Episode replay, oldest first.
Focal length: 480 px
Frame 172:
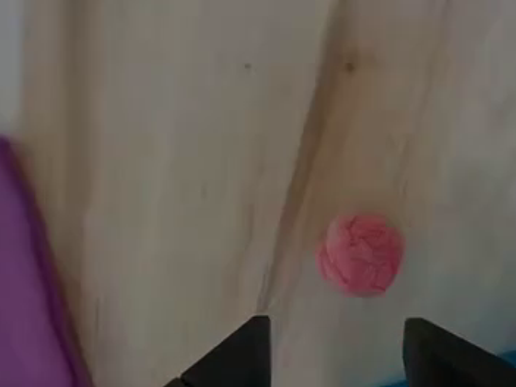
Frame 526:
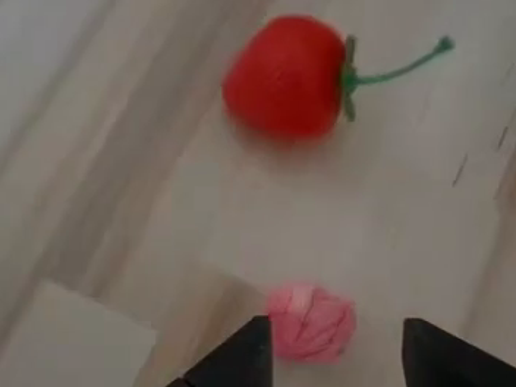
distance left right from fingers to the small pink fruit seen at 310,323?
Left by 0.2 in.
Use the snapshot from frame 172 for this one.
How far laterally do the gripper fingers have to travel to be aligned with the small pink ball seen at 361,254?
Right by 0.5 in.
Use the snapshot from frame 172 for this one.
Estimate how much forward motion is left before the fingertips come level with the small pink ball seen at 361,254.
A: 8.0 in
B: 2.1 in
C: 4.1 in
B: 2.1 in
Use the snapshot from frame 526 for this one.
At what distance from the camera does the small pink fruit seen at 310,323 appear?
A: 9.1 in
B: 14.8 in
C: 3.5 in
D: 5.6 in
D: 5.6 in
